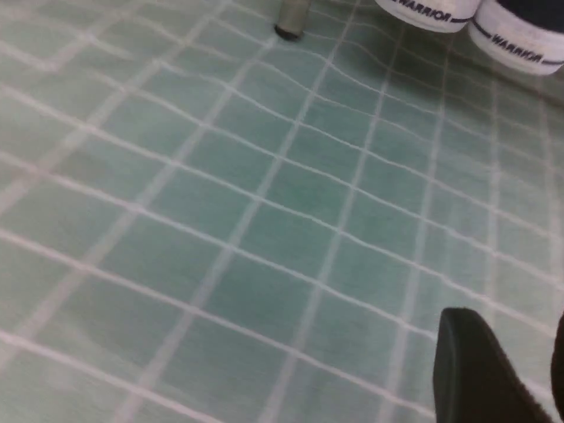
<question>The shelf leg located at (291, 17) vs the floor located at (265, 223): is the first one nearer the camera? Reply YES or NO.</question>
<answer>NO</answer>
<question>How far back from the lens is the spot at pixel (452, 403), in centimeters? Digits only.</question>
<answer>8.8</answer>
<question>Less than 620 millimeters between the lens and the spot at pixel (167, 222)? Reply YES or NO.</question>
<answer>YES</answer>
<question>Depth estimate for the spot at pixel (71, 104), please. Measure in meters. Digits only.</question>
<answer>0.287</answer>
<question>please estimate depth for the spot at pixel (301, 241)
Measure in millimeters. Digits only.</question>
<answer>268</answer>
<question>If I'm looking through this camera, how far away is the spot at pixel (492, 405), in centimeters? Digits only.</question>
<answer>8.1</answer>
